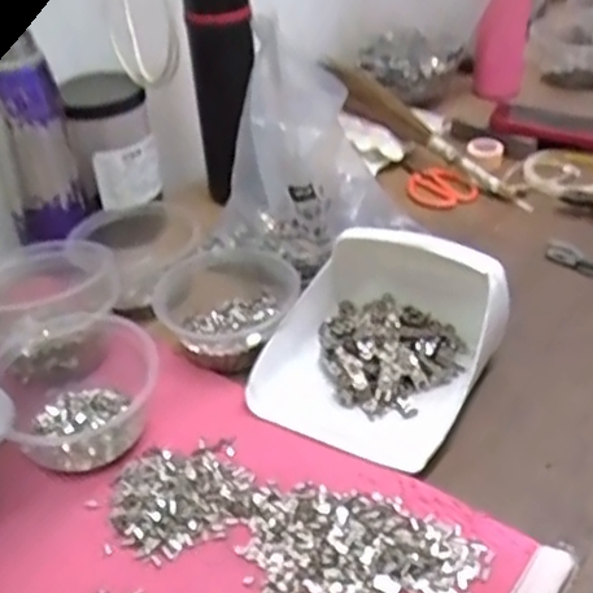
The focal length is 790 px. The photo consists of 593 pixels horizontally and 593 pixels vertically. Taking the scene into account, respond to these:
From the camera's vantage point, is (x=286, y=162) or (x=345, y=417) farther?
(x=286, y=162)

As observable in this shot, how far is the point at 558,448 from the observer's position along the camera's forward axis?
54.9 cm

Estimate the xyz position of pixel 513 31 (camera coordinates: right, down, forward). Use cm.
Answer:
(27.7, -33.8, 100.8)

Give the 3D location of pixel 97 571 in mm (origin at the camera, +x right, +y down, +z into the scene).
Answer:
(-119, 166, 477)

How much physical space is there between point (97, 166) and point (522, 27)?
59.0cm

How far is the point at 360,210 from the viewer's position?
2.431 feet

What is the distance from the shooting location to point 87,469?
533mm

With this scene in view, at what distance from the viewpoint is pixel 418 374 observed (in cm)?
58.4

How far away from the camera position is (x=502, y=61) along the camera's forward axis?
103.5 centimetres

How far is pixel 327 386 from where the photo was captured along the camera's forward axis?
59.2 centimetres

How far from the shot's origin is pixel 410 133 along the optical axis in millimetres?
885

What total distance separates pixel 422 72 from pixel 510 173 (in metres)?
0.188

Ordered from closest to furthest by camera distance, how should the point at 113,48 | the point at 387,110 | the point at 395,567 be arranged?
1. the point at 395,567
2. the point at 113,48
3. the point at 387,110

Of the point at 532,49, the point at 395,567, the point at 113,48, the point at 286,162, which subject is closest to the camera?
the point at 395,567

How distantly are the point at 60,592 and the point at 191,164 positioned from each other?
20.27 inches

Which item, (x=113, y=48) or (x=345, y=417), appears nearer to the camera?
(x=345, y=417)

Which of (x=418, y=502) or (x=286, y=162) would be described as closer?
(x=418, y=502)

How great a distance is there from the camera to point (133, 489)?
1.699 feet

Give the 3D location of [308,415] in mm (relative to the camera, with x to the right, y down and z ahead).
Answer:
(8, 86, 568)

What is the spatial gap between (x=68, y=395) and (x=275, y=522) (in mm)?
190

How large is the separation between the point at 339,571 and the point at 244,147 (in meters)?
0.393

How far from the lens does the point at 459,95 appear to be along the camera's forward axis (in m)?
1.049

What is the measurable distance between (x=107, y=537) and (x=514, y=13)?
0.801 m
